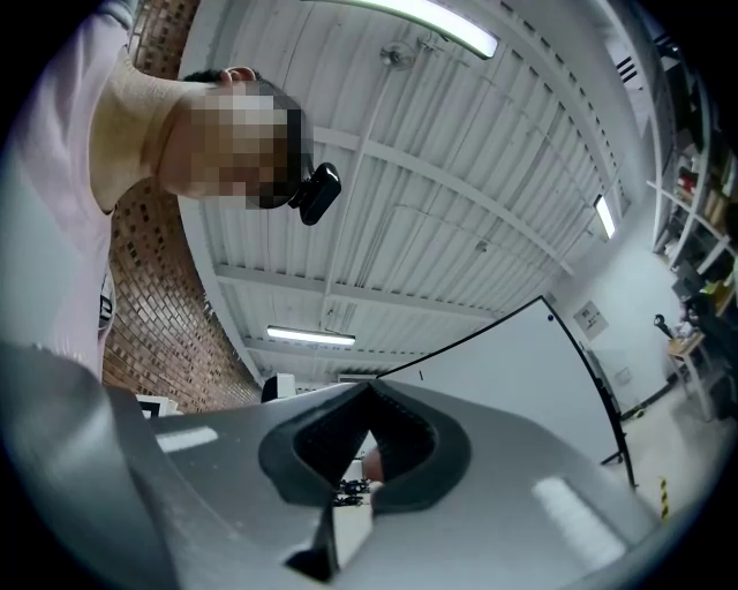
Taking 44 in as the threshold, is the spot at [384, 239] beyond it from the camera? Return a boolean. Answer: true
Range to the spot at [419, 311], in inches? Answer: about 94.6 in
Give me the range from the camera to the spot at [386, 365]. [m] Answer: about 4.138 m
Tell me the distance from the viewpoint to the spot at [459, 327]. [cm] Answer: about 327.2 cm
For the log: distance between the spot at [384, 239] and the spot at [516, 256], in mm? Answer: about 2000 mm
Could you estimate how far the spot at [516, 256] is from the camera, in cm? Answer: about 207.8 cm
